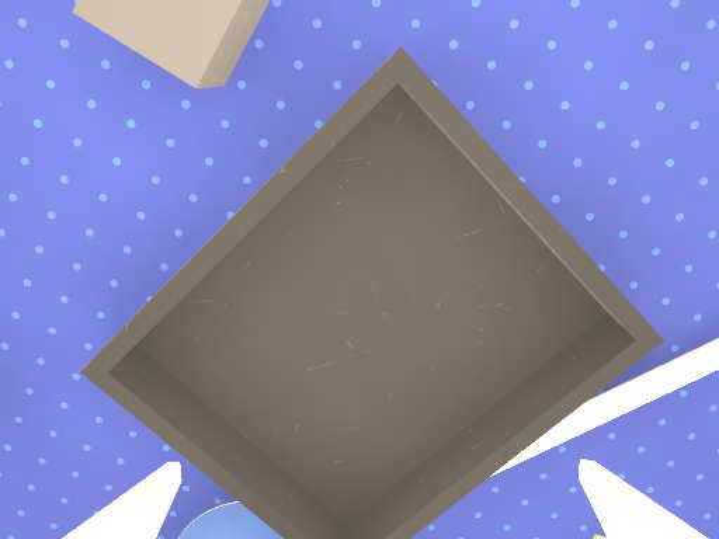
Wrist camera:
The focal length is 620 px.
The pencil near column 627, row 397 is how far from point column 636, row 69? Answer: 4.6in
Find the distance between the pencil near column 627, row 397 and the camera. Answer: 9.0in
What's the range from the camera to the tray near column 374, row 326? Answer: 8.9in
If I drew a straight line from the tray near column 374, row 326 to point column 388, row 138, how long would it be? Answer: 2.7in
Is point column 575, row 73 at a shallower depth than point column 24, row 354? True or false? Answer: true
What's the camera's distance to point column 363, row 445? Answer: 9.5in
What's the distance to point column 45, row 82 from the camera position? Answer: 8.0in
